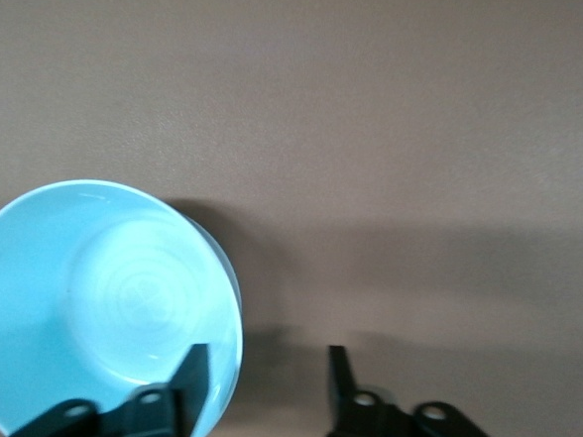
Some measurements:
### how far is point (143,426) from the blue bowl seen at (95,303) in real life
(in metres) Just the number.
0.105

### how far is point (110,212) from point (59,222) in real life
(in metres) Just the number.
0.021

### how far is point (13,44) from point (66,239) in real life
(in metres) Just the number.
0.104

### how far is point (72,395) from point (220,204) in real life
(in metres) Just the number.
0.114

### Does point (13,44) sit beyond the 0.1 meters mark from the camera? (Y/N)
Y

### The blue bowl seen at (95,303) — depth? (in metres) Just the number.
0.189

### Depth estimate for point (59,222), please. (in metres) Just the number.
0.167

